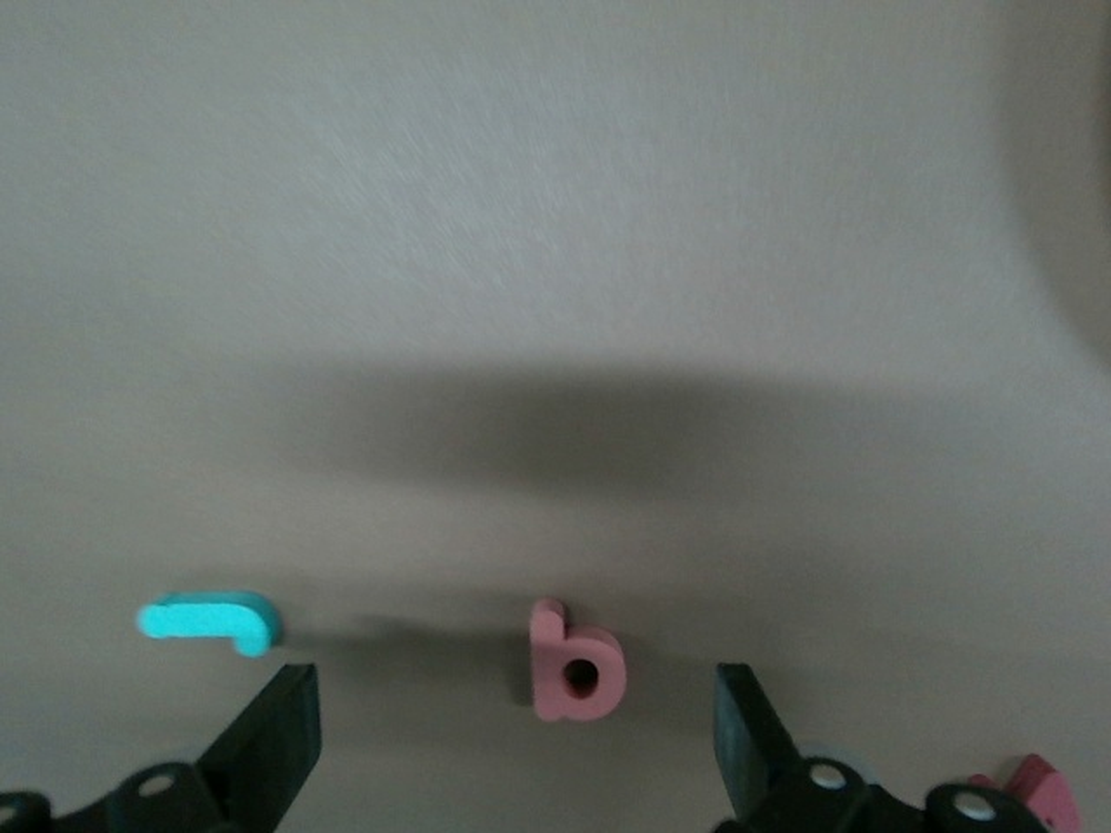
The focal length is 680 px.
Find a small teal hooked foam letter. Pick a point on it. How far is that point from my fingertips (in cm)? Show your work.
Where the fingertips would meet: at (518, 678), depth ≈ 16.4 cm
Small teal hooked foam letter: at (240, 616), depth ≈ 17.6 cm
Forward = object depth - fingertip depth = 17.6 - 16.4 = 1.2 cm
Right of the fingertips ≈ -7.4 cm
Down from the fingertips ≈ -1.2 cm
Total distance = sqrt(forward^2 + right^2 + down^2) = sqrt(1.2^2 + (-7.4)^2 + (-1.2)^2) = 7.6 cm
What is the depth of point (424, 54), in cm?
15.9
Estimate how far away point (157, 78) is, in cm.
15.8
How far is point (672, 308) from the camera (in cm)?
17.0
